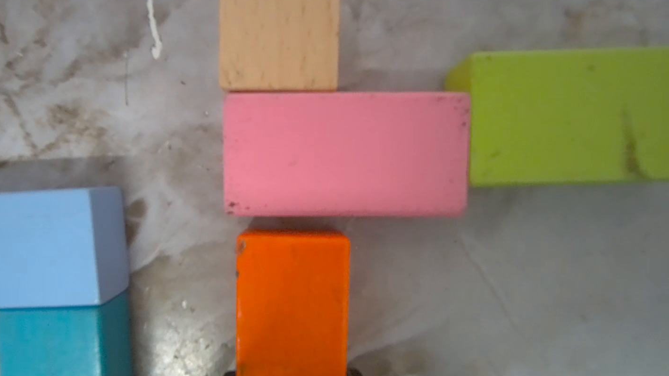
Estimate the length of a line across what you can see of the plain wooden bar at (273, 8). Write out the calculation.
Real size ≈ 2.9 cm
Opposite edges: (219, 8), (339, 8)
Size in the image = 339 − 219 = 120 px
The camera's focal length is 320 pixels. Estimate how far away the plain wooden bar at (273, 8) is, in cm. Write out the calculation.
Distance = focal length × real size / size in the image = 320 × 2.9 / 120 = 7.7 cm
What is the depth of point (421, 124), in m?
0.077
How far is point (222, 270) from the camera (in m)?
0.095
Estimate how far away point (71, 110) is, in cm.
9.3
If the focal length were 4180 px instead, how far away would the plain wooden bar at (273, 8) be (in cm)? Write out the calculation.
Distance = focal length × real size / size in the image = 4180 × 2.9 / 120 = 101.0 cm
